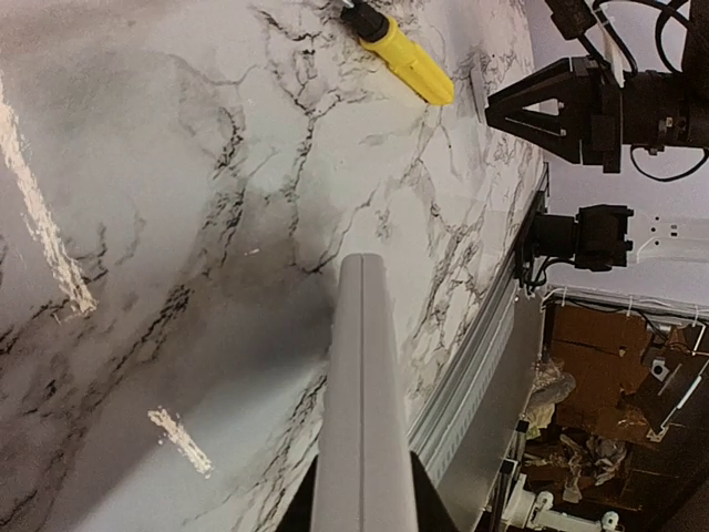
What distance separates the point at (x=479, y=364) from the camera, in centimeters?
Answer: 36.1 centimeters
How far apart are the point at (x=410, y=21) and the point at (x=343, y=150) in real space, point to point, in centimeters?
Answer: 10.6 centimeters
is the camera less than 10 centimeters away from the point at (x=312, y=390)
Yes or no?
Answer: no
